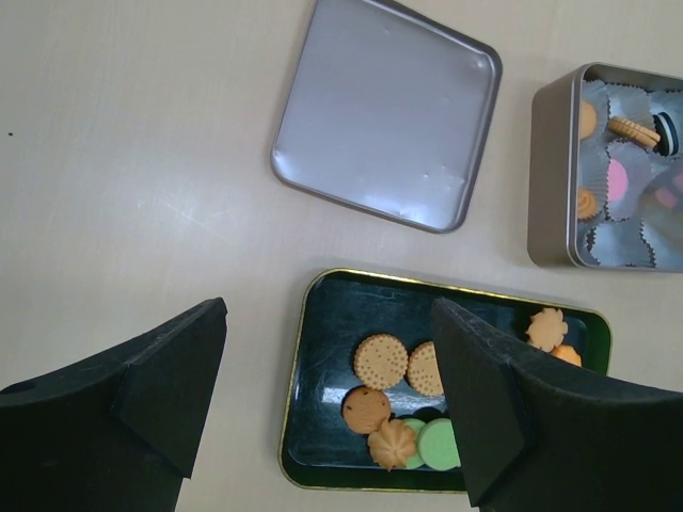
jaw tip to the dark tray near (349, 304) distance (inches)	8.5
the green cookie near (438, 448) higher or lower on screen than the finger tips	lower
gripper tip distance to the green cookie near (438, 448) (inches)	10.8
